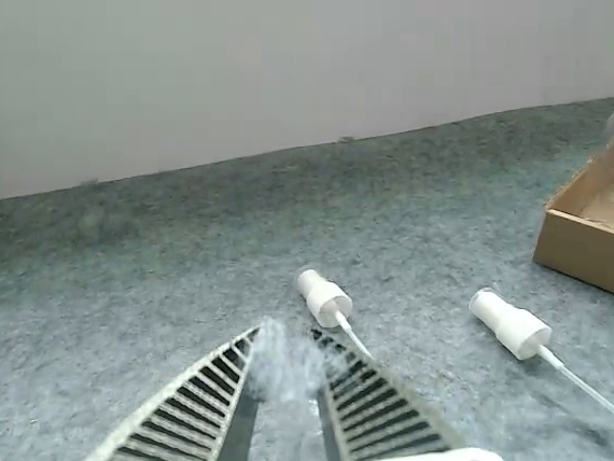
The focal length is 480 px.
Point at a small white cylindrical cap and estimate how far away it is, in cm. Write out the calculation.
Location: (519, 331)
Edges: (478, 291), (539, 347)
Apparent span = √((539 − 478)² + (347 − 291)²) = 83 px
Physical span ≈ 4.4 cm
Depth = focal length × physical span / apparent span = 480 × 4.4 / 83 = 25.4 cm
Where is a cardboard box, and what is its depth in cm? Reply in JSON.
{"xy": [589, 241], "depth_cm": 29.2}
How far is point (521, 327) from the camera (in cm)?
25.4
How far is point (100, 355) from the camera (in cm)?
28.0
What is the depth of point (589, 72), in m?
0.53
